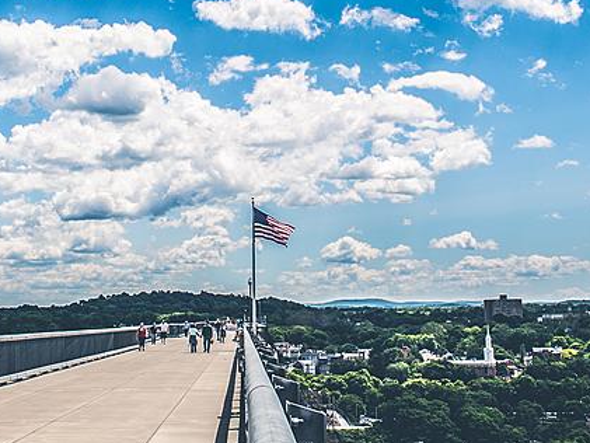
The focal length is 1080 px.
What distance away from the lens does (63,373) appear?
30.5m

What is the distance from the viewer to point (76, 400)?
67.4 feet

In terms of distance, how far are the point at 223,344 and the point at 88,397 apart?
1496 inches

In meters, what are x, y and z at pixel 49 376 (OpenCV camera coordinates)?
(-6.71, 4.25, 29.15)

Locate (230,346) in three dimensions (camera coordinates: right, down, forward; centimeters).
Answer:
(-327, 636, 5417)

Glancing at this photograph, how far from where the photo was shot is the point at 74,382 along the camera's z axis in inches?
1040

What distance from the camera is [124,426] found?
1538 cm

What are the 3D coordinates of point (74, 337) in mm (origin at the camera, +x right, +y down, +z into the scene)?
(-7466, 3936, 36205)

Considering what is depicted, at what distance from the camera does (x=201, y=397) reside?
21.3m

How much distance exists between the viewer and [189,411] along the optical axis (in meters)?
18.1

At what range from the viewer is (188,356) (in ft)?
137

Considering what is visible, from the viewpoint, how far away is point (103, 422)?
16020mm

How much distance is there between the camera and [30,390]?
23.4 metres
